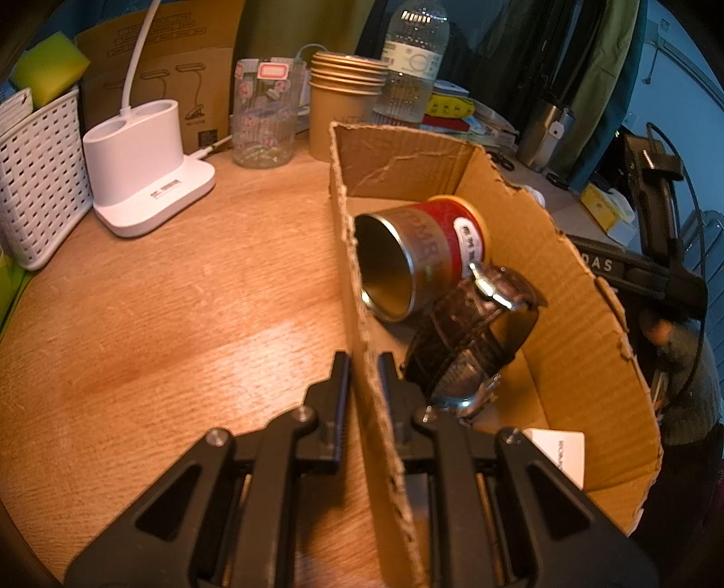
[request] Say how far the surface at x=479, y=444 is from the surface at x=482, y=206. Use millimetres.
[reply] ~181 mm
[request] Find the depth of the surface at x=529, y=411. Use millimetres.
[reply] ~130 mm
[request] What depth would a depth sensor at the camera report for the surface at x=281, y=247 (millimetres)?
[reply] ~172 mm
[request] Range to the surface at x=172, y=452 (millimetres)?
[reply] ~86 mm
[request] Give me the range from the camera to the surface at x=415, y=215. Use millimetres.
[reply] ~125 mm
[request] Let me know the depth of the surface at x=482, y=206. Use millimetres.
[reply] ~196 mm
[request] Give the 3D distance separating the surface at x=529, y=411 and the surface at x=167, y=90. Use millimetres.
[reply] ~380 mm
